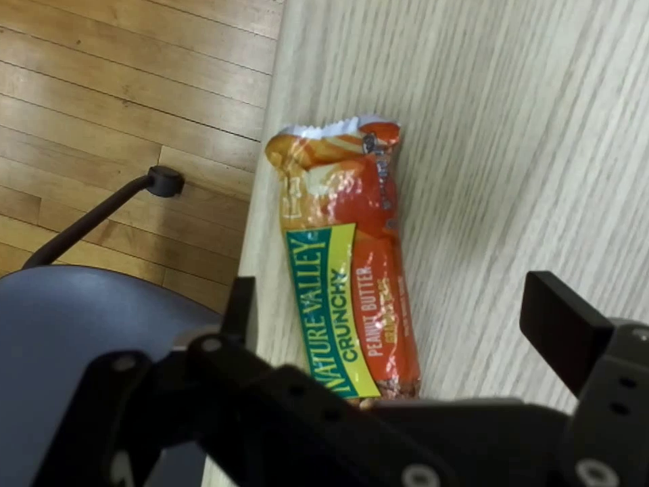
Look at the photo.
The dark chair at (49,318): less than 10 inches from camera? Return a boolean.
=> False
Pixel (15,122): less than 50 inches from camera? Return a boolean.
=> True
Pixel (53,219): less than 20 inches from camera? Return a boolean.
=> False
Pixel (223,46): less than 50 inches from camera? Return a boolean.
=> True
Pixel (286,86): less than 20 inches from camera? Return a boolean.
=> True
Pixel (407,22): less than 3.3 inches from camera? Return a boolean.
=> False
